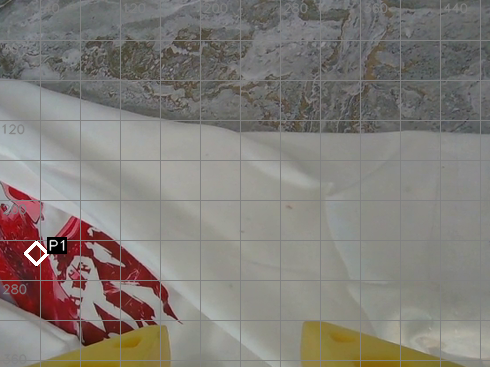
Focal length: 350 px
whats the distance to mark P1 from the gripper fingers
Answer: around 17.7 centimeters
